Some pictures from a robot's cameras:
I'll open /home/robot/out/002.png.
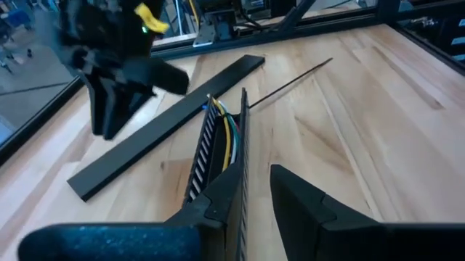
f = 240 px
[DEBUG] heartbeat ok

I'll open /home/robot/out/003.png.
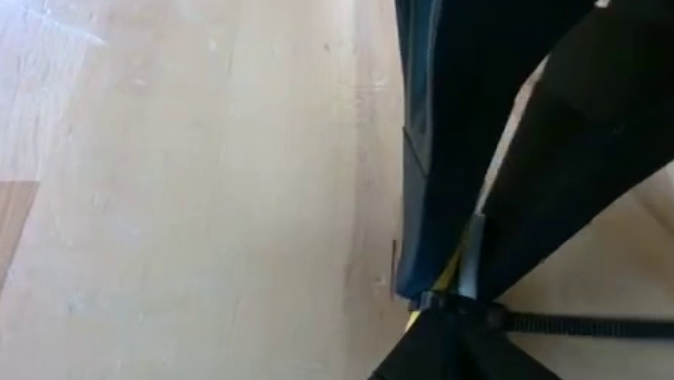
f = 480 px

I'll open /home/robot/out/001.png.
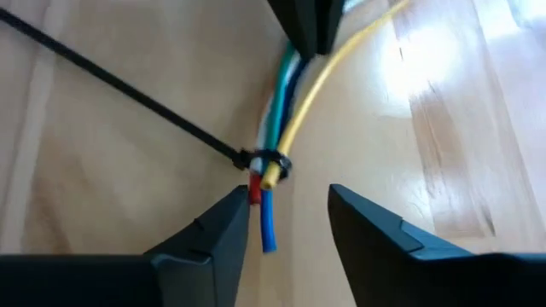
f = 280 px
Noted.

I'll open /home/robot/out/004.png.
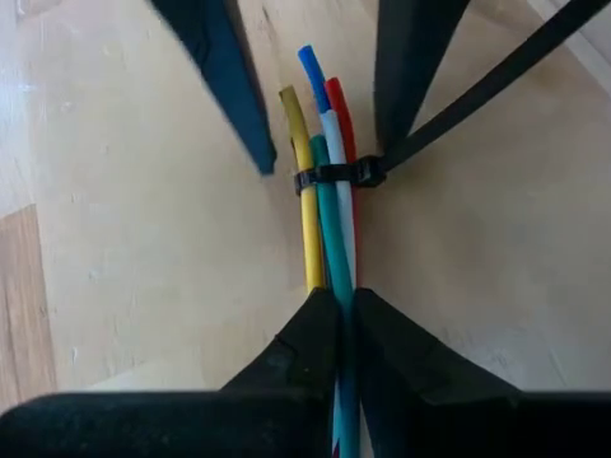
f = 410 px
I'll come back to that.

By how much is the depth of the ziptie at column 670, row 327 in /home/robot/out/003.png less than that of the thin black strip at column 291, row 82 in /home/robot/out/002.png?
28.0 cm
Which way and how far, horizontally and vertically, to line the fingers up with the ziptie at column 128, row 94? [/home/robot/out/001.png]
left by 7.2 cm, then up by 3.9 cm
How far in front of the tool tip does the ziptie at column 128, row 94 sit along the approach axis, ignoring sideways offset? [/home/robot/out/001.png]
2.1 cm
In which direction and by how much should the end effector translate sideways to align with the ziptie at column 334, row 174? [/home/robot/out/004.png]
left by 0.3 cm
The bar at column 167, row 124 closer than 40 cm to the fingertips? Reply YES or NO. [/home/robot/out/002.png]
YES
